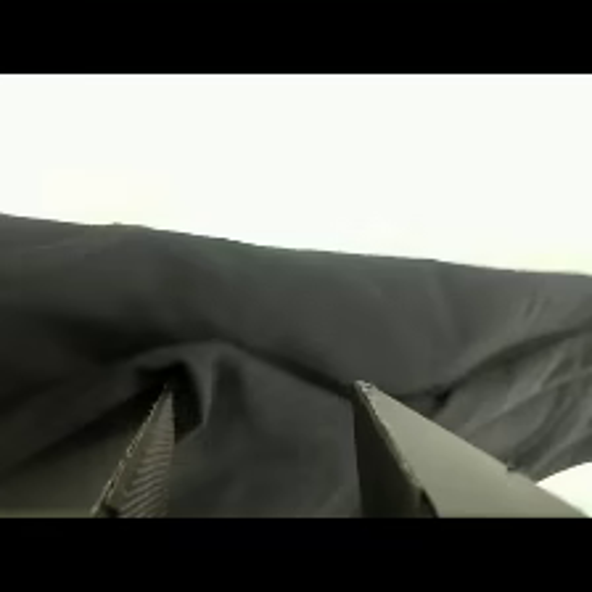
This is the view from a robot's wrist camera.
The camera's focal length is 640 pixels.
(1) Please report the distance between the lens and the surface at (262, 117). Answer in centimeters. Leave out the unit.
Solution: 21.5
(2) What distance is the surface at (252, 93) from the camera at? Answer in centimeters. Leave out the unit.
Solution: 20.9
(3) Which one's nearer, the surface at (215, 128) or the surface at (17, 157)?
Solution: surface at (17, 157)
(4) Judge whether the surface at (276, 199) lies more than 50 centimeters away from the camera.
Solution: no
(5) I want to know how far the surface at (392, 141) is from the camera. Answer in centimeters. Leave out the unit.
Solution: 26.3
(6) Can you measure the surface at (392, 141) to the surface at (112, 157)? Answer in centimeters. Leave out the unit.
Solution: 12.8
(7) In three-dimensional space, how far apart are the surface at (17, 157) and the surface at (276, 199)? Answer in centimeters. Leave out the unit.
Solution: 9.3
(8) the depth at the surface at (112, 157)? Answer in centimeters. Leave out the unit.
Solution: 18.2
